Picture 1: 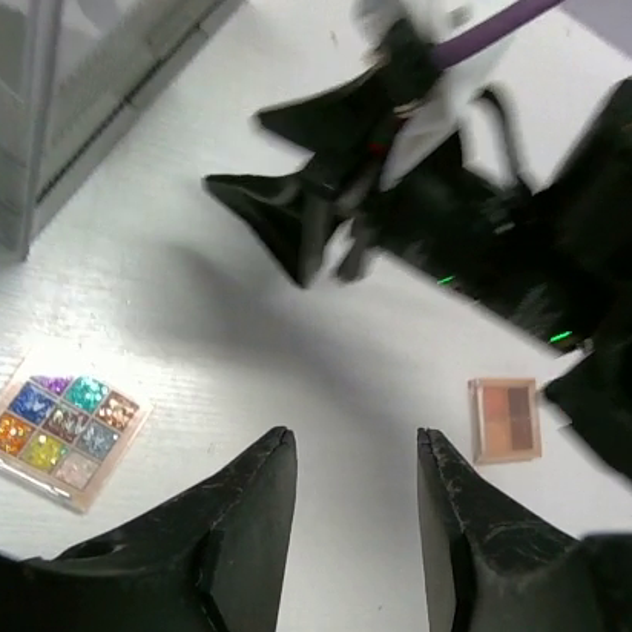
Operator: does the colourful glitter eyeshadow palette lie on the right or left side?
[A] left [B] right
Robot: A
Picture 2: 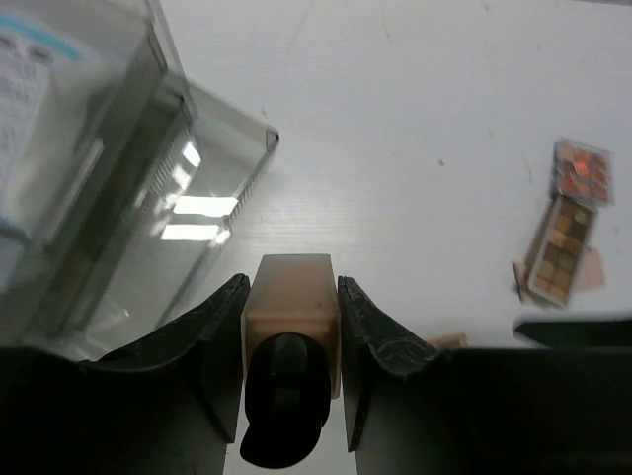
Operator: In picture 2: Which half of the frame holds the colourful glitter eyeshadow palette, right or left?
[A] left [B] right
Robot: B
